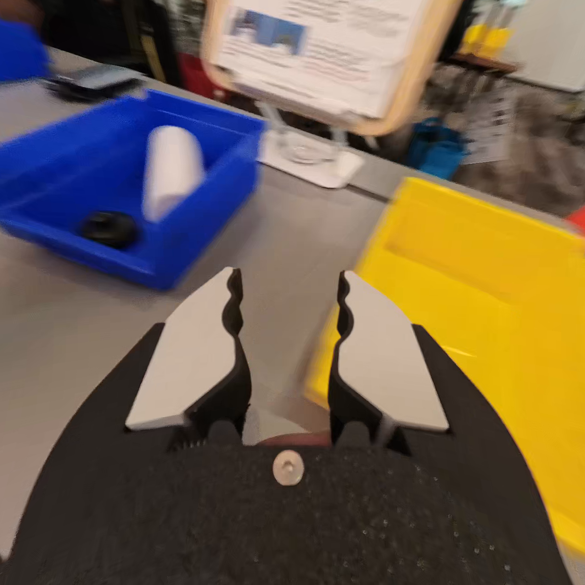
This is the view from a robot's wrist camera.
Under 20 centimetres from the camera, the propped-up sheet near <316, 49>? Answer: No.
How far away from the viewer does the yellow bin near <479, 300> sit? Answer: 35.2 centimetres or so.
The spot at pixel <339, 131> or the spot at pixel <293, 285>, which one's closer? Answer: The closer one is the spot at pixel <293, 285>.
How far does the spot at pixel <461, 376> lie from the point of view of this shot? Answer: The spot at pixel <461, 376> sits about 7.2 centimetres away.
